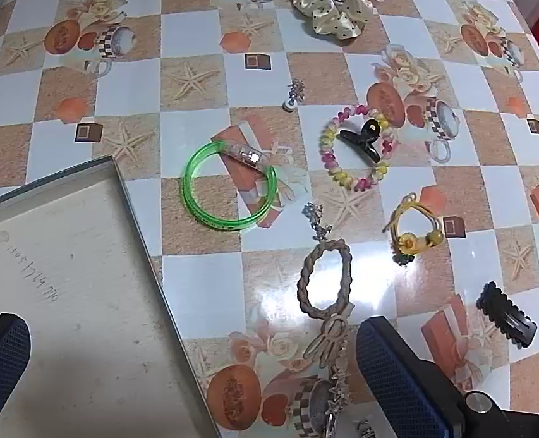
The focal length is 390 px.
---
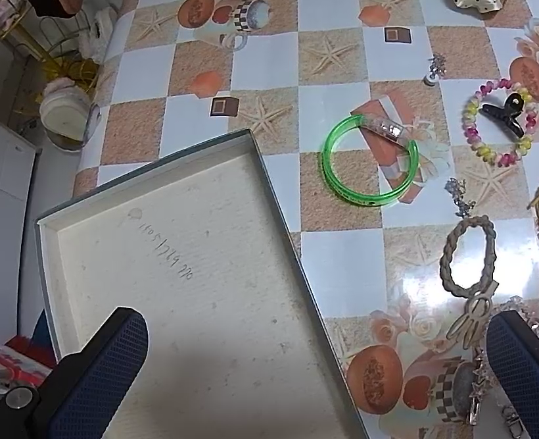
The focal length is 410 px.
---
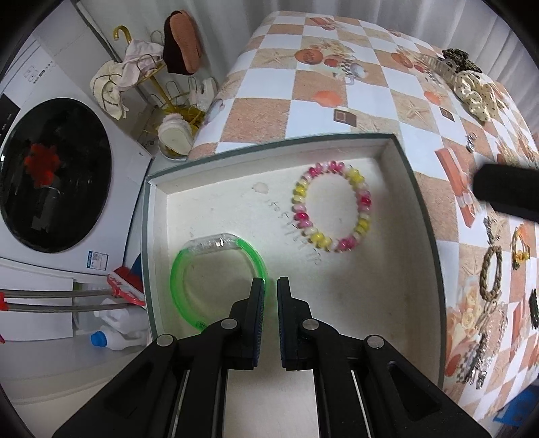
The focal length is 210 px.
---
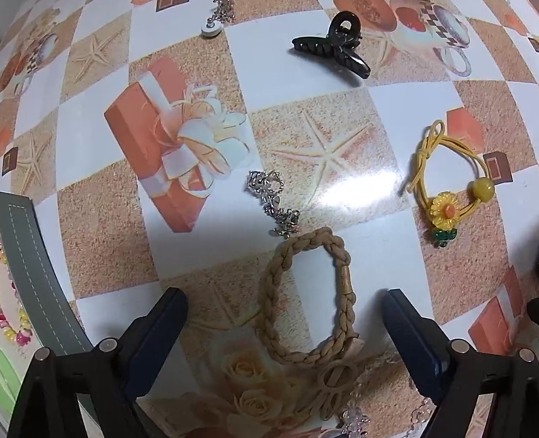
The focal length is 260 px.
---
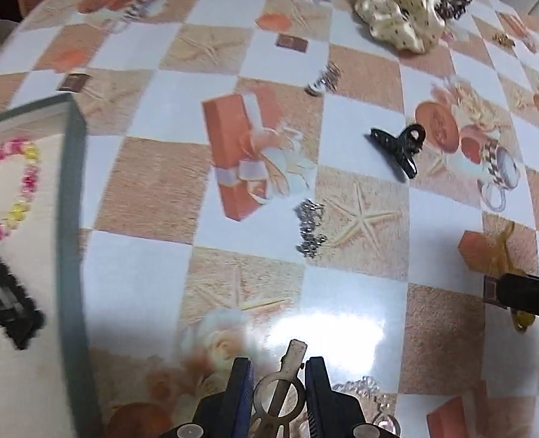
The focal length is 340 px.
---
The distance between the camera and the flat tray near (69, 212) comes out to 166 millimeters.
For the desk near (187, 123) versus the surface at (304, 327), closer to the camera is the surface at (304, 327).
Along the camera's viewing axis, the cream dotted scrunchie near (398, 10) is 250 millimeters out.
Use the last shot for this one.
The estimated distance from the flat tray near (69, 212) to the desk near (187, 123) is 94 millimeters.
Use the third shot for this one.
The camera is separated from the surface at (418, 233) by 135 millimeters.
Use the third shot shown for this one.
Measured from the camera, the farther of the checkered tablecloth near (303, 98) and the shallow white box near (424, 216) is the checkered tablecloth.
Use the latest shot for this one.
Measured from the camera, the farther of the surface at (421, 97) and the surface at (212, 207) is the surface at (421, 97).
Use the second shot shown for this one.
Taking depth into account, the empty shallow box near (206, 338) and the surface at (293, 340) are 66 millimeters apart.
